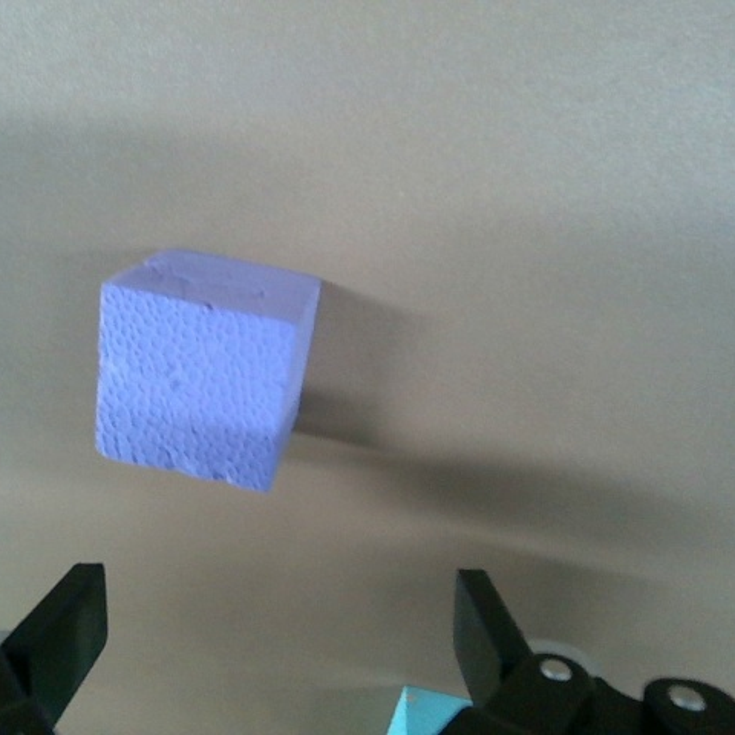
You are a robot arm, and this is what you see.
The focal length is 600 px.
From the fingertips, the distance to the light blue block at [424, 711] comes to 18 centimetres.
You point straight at the light blue matte foam cube at [202, 333] after moving 2 centimetres to the left and 7 centimetres up.
